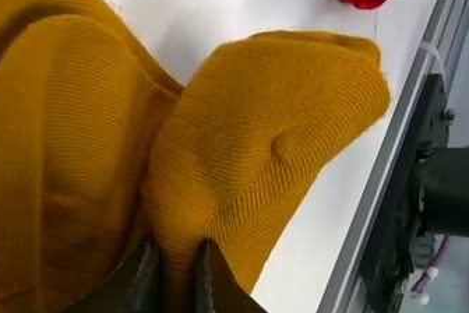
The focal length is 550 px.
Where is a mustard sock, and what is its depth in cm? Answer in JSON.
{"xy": [274, 105], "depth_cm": 12.8}
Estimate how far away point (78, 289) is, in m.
0.133
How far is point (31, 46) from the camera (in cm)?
10.5
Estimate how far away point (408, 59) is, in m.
0.393
